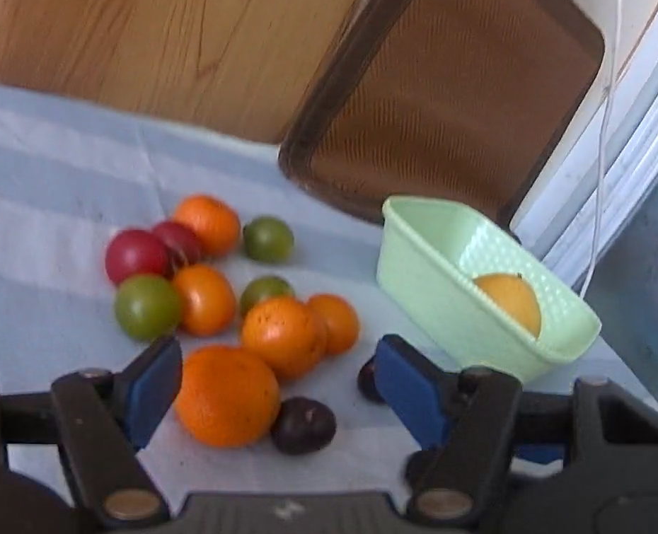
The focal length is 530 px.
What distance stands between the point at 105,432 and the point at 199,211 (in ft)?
0.681

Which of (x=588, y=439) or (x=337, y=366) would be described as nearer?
(x=588, y=439)

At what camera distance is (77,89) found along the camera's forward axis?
1.249 ft

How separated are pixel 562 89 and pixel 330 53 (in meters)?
0.324

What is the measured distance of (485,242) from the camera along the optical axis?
1.530 ft

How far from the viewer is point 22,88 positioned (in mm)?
353

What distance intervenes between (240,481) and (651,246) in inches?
25.81

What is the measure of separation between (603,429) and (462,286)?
0.236m

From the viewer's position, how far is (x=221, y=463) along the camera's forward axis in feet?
0.597

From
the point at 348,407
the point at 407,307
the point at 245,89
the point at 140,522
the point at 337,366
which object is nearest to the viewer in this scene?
the point at 140,522

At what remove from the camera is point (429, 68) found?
486mm

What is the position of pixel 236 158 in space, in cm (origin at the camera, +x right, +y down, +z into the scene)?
(-7.8, -9.2, 43.6)

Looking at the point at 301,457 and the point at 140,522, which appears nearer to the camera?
the point at 140,522

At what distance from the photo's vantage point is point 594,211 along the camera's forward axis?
693mm

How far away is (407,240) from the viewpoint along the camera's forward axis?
344 mm

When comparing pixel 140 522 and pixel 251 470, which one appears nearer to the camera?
pixel 140 522

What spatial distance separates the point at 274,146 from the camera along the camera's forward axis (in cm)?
49.9

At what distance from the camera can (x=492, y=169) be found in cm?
62.6

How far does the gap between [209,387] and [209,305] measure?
55mm

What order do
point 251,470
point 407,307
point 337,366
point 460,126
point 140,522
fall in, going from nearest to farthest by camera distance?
point 140,522 → point 251,470 → point 337,366 → point 407,307 → point 460,126

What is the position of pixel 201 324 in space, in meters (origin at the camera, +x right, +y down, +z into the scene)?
(-0.055, 0.026, 0.225)

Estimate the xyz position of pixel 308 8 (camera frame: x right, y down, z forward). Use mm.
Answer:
(-15, -222, 415)

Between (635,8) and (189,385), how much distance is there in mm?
732
